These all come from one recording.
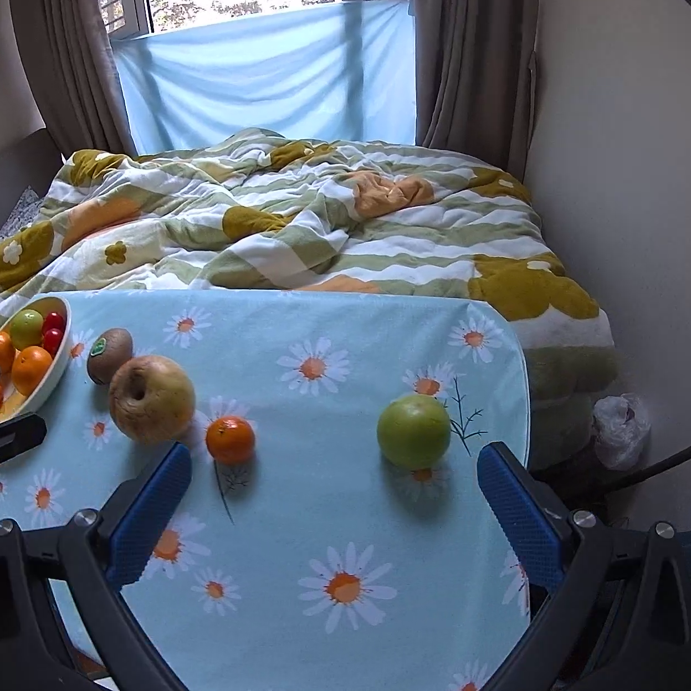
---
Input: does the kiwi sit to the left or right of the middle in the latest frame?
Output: Left.
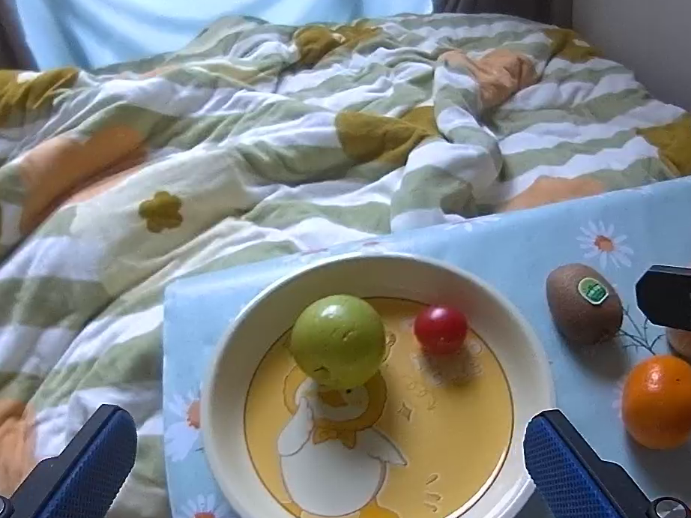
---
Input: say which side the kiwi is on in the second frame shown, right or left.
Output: Right.
